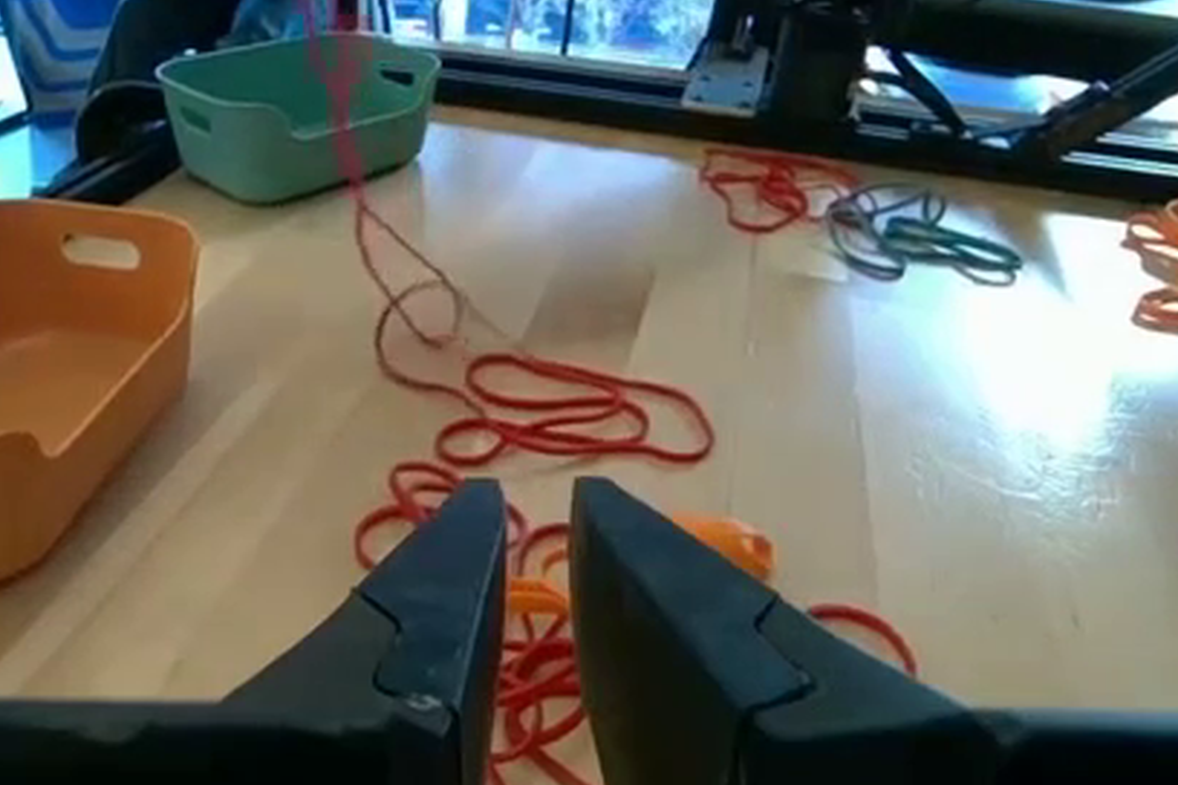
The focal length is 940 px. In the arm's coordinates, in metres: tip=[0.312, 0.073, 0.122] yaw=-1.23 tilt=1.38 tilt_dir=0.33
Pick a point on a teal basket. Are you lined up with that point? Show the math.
Teal basket: at (264, 137)
Spot straight below the gripper: below the image
Offset right in the image ~ -0.105 m
Offset up in the image ~ 0.394 m
Image right, in the arm's axes = (cos(yaw), sin(yaw)) = (cos(-1.23), sin(-1.23)) = (0.334, -0.942)
Image up, in the arm's axes = (-sin(yaw), cos(yaw)) = (0.942, 0.334)
Move = offset right * image right + offset up * image up = -0.105 * (0.334, -0.942) + 0.394 * (0.942, 0.334) = (0.336, 0.231) m
New position = tip + move = (0.312, 0.073) + (0.336, 0.231) = (0.648, 0.304) m
Length of the move = sqrt(0.336**2 + 0.231**2) = 0.408 m
Lined up (within 0.02 m)? 0.408 >= 0.02, so no
